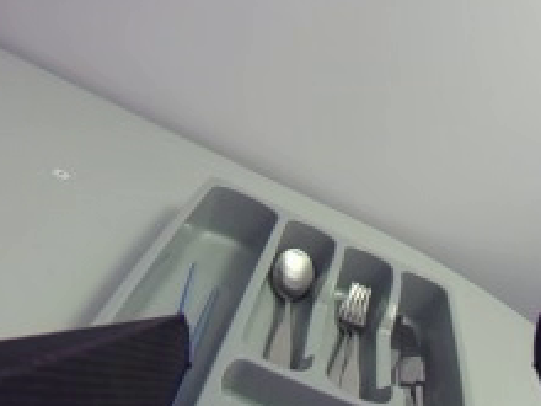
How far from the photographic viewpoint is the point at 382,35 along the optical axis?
0.734 metres

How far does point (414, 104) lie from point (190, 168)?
321mm

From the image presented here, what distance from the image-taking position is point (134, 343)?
8.4cm

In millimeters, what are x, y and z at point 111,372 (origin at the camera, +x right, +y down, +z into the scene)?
(-24, 24, 77)

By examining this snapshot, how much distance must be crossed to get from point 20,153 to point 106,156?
0.385ft

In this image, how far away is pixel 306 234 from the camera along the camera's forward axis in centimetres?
57.9

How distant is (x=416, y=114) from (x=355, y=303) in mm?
332

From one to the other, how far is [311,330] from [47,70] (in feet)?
2.058

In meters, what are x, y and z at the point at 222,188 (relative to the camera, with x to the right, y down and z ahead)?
(-0.050, -0.015, 0.578)

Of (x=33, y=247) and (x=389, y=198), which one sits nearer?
(x=33, y=247)

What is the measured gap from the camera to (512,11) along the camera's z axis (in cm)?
68.8

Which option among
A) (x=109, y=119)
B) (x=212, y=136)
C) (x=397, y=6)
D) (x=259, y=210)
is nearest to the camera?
(x=259, y=210)

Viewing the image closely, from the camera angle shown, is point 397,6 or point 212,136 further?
point 212,136

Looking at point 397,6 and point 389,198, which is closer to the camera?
point 397,6

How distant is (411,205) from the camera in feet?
2.660

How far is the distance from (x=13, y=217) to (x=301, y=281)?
0.284 m

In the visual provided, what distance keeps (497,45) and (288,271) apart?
17.33 inches

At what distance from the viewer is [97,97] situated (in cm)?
81.5

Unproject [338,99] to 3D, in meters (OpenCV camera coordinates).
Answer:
(0.094, -0.146, 0.777)

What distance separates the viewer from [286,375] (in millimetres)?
372

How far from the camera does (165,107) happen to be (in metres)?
0.826

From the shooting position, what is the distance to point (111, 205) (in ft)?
1.876

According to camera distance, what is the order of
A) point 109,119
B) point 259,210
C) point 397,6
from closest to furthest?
1. point 259,210
2. point 397,6
3. point 109,119
